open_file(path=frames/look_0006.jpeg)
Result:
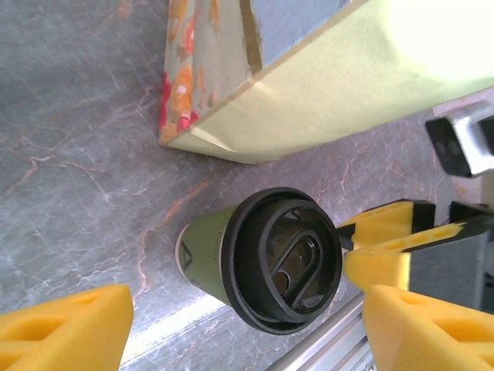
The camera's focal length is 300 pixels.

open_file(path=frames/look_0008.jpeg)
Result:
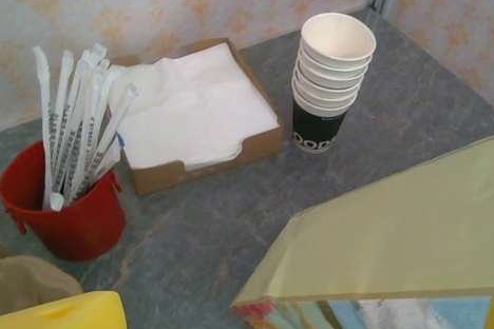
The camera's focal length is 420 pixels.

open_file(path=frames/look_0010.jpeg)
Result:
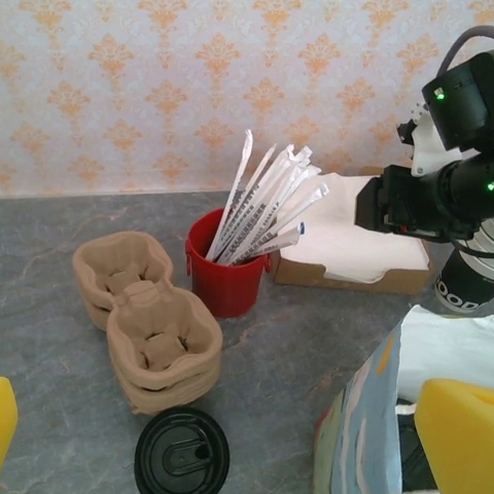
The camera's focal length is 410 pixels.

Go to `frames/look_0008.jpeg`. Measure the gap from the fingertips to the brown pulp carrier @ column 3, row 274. 385 mm.
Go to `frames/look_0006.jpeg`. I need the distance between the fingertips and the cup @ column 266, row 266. 62 mm.
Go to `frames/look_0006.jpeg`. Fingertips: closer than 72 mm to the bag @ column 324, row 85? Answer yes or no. No.
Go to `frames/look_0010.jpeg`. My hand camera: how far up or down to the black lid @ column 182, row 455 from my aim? 284 mm down.
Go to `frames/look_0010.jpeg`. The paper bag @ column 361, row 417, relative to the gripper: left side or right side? Right.
